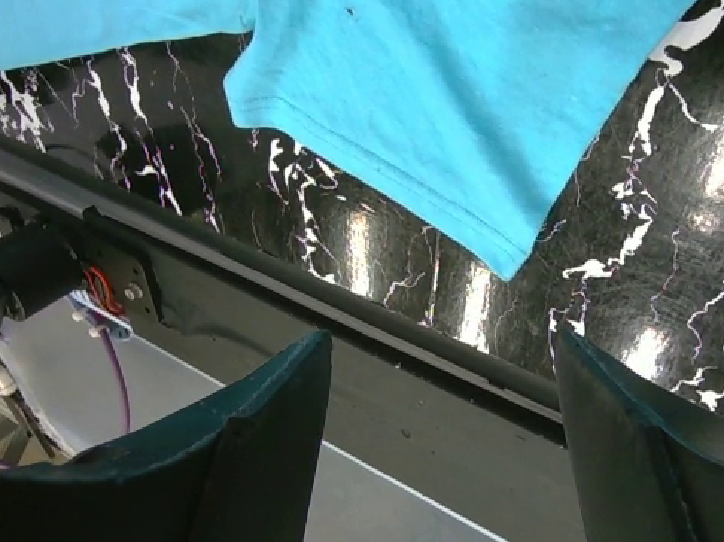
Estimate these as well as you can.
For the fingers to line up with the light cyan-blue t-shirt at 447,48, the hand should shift 2mm to the right.
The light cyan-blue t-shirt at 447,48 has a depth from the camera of 230mm.
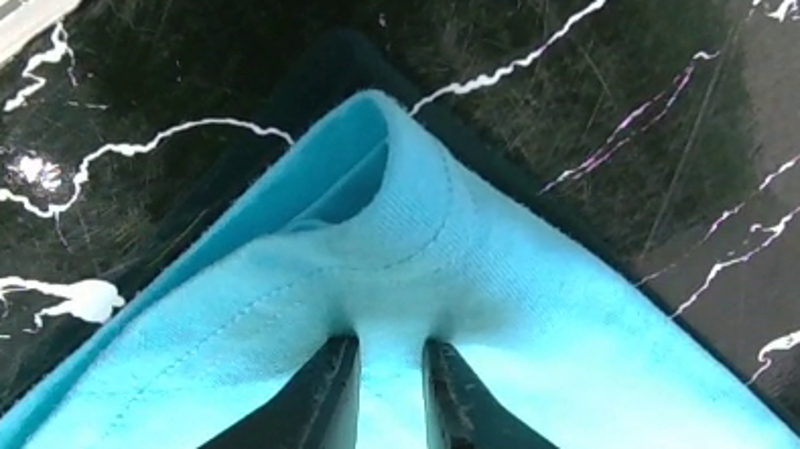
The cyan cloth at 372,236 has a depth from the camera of 123mm.
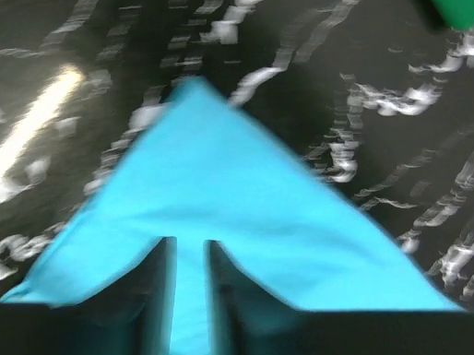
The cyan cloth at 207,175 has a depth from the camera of 247mm.
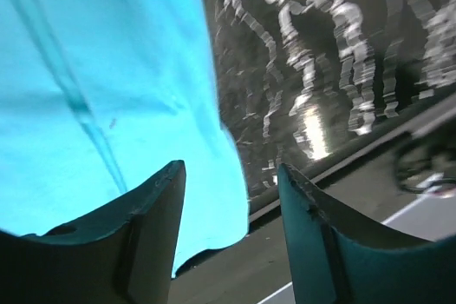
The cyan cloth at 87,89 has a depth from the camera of 220mm.
